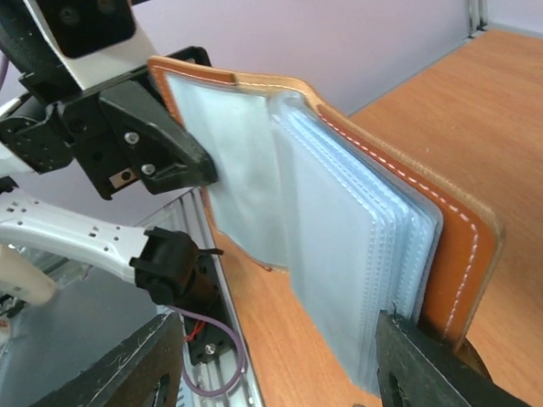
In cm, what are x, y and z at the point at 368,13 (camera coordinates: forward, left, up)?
(71.0, -19.3, 37.9)

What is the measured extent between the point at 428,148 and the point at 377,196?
1.843 feet

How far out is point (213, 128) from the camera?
0.146 m

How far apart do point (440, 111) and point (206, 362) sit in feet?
1.851

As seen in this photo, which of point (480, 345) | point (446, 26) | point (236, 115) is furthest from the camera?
point (446, 26)

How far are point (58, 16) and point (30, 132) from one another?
15.3 cm

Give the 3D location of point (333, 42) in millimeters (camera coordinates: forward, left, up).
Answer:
(722, -126, 325)

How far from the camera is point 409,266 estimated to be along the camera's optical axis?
85mm

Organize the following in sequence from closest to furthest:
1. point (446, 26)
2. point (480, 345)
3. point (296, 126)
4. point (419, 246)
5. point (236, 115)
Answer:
point (419, 246) → point (296, 126) → point (236, 115) → point (480, 345) → point (446, 26)

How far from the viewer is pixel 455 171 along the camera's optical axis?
530 mm

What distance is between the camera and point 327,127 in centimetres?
10.4

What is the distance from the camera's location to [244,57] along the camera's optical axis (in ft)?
2.250

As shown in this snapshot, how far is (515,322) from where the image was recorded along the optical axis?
36.7 centimetres

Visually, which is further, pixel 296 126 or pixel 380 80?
pixel 380 80

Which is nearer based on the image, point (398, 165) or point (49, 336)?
point (398, 165)

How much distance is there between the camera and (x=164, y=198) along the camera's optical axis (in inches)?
31.88

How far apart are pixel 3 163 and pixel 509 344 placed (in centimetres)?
52.4

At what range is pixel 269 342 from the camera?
0.479m

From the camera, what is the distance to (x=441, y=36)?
788mm

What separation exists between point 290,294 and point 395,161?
0.454 meters

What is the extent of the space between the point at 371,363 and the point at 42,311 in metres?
0.847

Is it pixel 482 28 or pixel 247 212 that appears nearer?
pixel 247 212

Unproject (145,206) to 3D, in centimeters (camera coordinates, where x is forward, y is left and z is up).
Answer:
(80.0, 27.9, -0.6)
